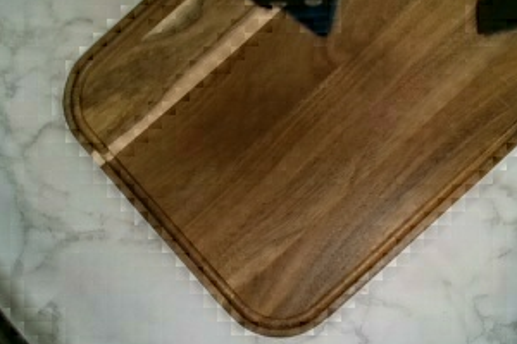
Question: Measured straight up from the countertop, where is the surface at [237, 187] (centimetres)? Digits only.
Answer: 1.5

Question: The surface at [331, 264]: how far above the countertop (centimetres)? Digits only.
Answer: 1.5

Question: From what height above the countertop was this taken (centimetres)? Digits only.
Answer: 46.4

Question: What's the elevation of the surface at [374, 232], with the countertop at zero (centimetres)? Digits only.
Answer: 1.6

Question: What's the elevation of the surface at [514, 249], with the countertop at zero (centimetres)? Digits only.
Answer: 0.0

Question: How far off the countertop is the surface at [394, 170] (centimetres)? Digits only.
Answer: 1.6

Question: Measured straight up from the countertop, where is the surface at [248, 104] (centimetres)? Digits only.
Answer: 1.6

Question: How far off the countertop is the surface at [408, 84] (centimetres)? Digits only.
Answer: 1.7

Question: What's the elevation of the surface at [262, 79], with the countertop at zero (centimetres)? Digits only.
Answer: 1.7

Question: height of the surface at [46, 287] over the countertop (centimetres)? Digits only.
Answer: 0.0

